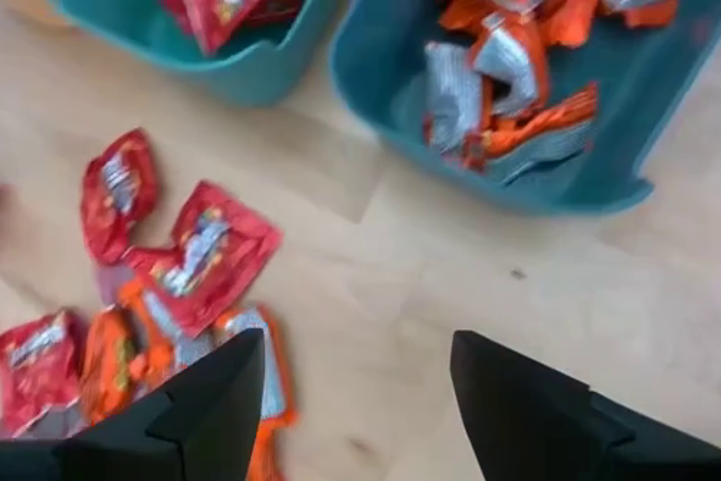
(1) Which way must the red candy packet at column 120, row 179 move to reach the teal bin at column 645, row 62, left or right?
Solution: Right
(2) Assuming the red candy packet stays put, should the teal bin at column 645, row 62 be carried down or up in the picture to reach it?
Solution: Down
